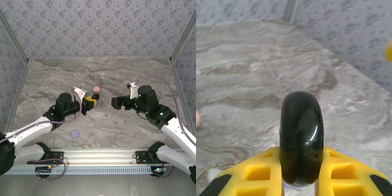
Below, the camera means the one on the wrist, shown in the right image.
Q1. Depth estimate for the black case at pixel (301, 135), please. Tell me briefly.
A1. 6.7 cm or so.

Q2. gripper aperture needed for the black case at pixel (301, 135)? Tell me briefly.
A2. Somewhere near 1.9 cm.

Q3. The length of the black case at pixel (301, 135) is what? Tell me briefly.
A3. It comes to about 4.3 cm.

